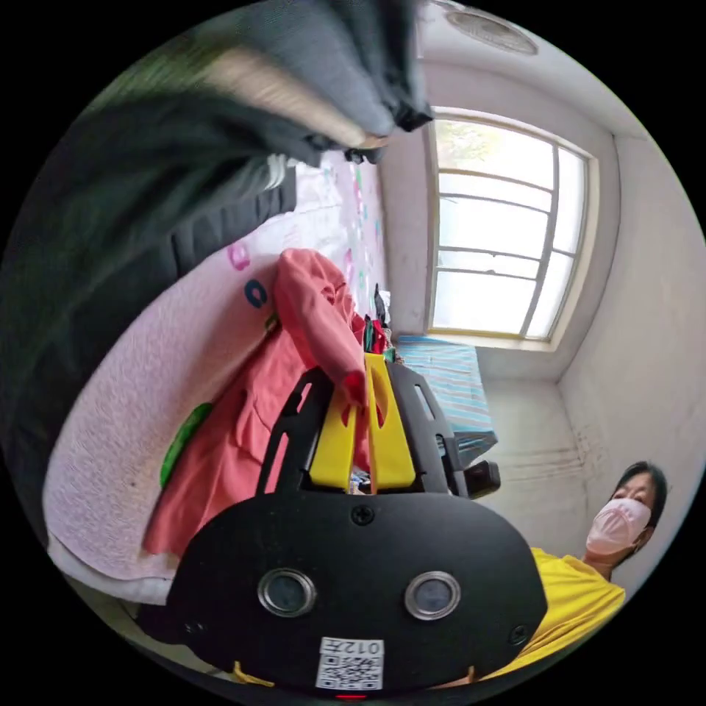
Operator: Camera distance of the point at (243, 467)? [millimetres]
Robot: 246 mm.
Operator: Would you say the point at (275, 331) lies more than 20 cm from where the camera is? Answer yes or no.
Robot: Yes.
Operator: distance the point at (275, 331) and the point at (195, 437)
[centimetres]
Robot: 20 cm.
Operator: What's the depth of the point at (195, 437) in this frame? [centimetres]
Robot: 19 cm.
